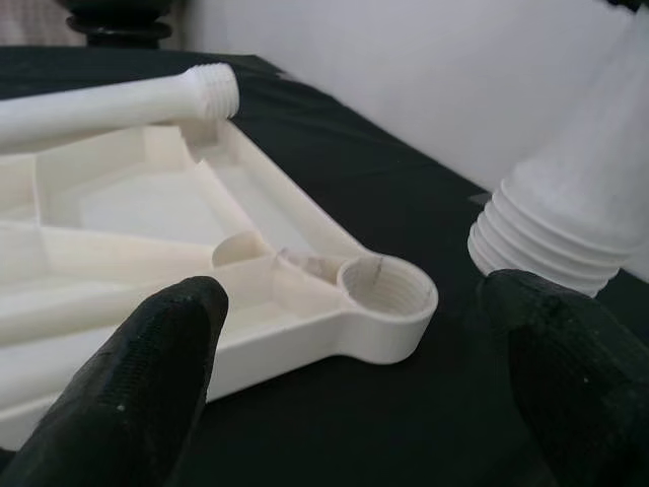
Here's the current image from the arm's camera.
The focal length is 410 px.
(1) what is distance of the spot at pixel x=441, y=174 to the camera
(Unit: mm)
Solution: 525
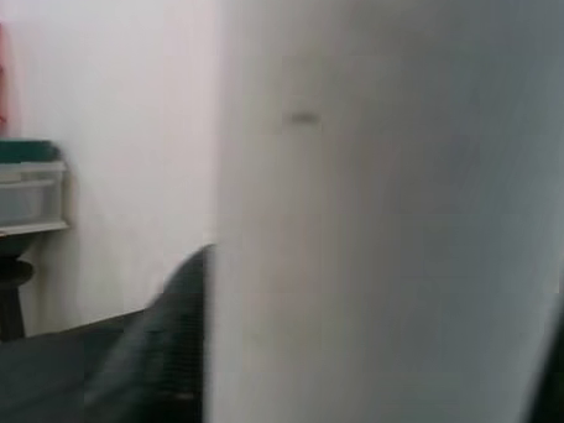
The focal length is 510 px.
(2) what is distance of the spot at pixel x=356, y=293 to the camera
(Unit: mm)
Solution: 61
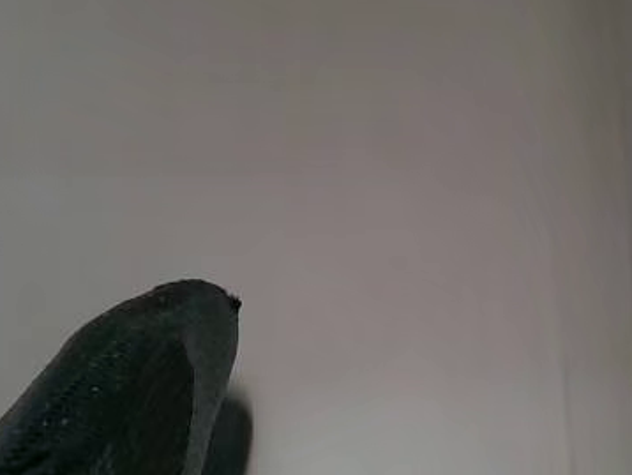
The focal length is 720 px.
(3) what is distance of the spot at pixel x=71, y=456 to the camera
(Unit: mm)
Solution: 65
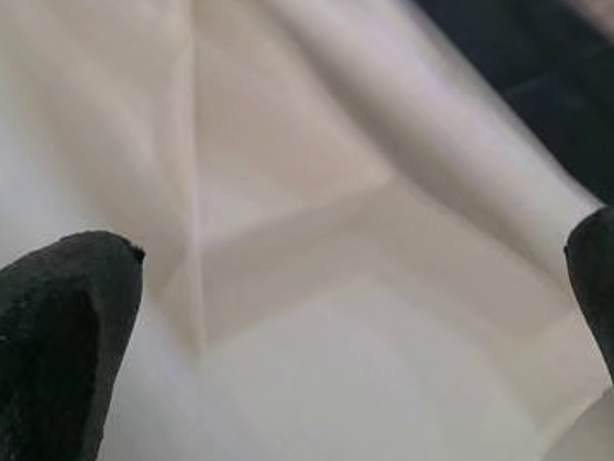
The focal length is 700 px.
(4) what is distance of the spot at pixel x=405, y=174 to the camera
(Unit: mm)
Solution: 315
